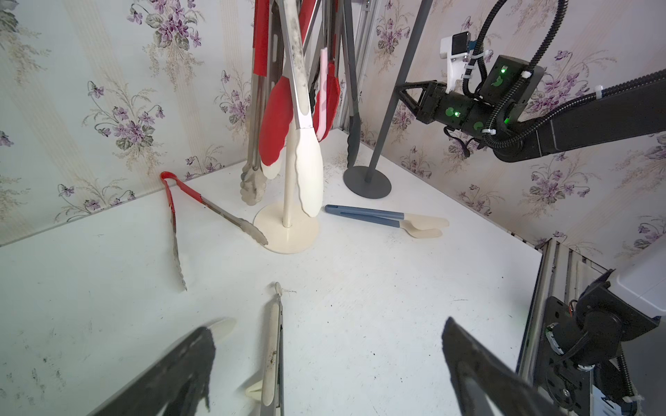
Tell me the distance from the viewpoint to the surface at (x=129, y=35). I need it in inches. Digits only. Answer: 15.3
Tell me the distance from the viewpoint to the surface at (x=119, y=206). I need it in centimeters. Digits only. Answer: 46.7
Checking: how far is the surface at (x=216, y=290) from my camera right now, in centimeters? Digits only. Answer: 38.5
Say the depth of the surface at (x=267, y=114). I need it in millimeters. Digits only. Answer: 260
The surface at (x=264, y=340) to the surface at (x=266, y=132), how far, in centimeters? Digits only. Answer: 27.8
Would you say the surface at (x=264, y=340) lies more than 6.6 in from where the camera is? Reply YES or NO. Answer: YES
